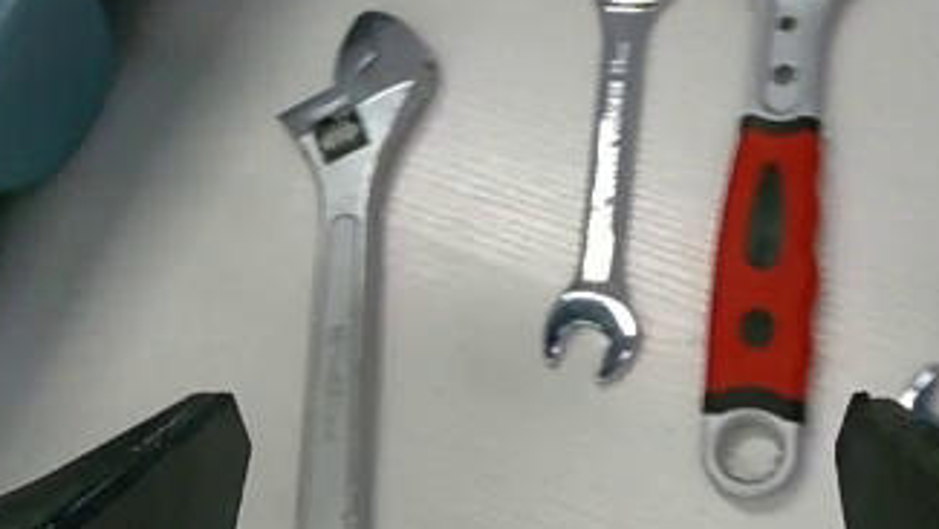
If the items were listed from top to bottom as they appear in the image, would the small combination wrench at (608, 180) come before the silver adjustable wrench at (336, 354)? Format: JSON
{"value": "yes"}
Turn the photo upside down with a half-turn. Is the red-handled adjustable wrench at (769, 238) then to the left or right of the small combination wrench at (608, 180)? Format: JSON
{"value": "left"}
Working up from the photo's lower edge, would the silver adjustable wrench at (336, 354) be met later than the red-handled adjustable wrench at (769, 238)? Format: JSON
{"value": "no"}
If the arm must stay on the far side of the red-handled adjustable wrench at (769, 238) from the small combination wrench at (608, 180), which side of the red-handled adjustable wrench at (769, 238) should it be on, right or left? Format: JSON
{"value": "right"}
